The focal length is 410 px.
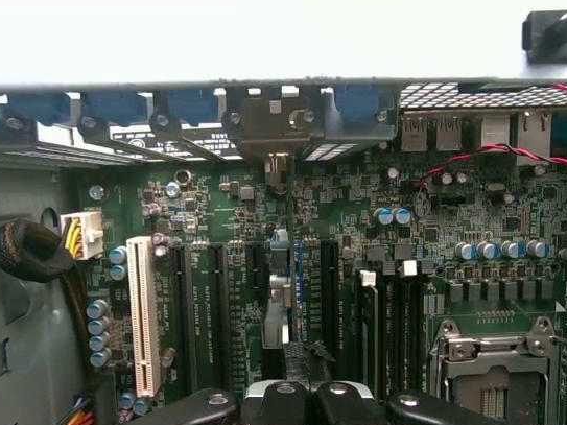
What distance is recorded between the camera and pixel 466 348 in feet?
0.75

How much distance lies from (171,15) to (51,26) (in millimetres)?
21

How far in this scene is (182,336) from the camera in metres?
0.23

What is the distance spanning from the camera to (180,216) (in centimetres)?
22.6

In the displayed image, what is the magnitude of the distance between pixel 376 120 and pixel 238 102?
0.127 ft

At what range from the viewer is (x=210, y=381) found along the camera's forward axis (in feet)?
0.76

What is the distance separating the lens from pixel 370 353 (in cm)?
22.3

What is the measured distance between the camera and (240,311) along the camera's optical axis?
230 millimetres

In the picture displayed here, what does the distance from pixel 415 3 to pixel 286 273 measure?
11.9 centimetres

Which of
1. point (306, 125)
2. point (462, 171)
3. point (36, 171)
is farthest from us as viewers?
point (462, 171)

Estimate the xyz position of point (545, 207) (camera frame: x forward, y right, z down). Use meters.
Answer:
(0.229, 0.147, -0.003)

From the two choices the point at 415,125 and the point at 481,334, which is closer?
the point at 415,125

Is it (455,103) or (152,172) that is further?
(152,172)

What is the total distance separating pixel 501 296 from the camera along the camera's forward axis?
228 mm

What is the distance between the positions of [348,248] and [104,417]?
15.9 cm

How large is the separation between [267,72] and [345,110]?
39 mm

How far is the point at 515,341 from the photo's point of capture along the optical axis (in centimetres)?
23.0

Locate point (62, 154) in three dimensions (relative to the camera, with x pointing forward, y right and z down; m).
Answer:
(0.150, -0.081, -0.021)

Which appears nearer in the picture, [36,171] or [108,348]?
[36,171]

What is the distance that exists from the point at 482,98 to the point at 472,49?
105mm

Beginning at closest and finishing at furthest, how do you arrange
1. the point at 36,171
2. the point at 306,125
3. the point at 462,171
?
the point at 306,125 < the point at 36,171 < the point at 462,171

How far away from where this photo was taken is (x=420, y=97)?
0.16m

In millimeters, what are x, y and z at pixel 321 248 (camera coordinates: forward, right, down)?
(227, 21, 20)
